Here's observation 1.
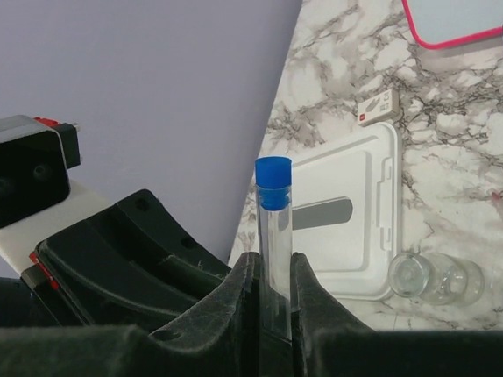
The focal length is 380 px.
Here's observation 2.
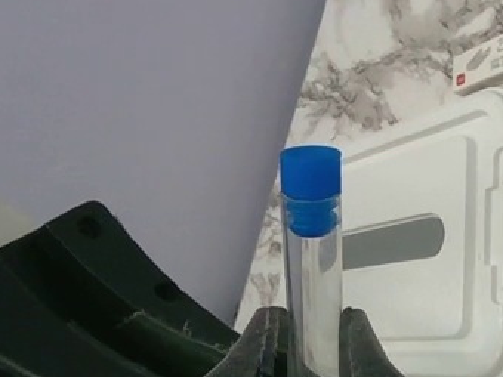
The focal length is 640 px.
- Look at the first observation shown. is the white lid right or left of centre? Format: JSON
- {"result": "right"}
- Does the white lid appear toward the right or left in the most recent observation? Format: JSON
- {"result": "right"}
